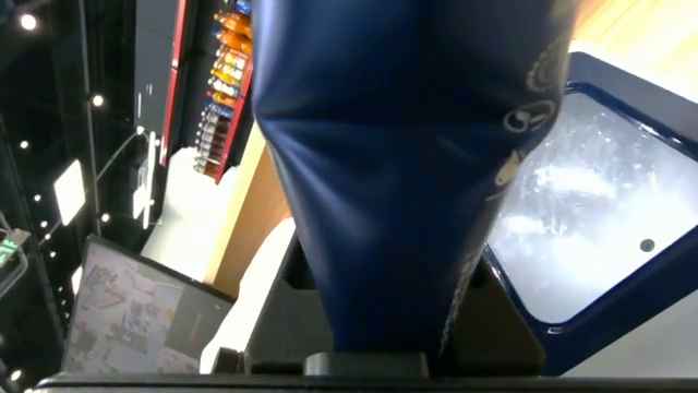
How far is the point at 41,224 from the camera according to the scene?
344.9 centimetres

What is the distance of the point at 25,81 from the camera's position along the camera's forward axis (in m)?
2.854

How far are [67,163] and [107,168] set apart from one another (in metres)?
0.517

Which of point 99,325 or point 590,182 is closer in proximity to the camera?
point 590,182

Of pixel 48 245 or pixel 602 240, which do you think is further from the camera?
pixel 48 245

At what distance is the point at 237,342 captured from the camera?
13.03 inches

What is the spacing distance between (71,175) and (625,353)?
177.00 inches

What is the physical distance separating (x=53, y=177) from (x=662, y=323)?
4.395m

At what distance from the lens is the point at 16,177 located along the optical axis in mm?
3054

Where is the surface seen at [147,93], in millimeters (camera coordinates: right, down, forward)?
(-1168, -602, 2070)

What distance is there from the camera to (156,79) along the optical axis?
2005mm

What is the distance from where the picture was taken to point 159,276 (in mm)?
584

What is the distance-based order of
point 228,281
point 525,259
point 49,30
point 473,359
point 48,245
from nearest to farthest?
point 473,359 < point 525,259 < point 228,281 < point 49,30 < point 48,245

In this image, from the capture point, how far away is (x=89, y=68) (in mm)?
3333

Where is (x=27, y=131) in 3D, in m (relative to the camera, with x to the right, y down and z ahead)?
(-2.712, -0.551, 3.001)

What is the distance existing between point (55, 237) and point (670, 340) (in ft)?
15.385

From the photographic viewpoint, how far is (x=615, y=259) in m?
0.098

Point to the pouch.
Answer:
[382,164]
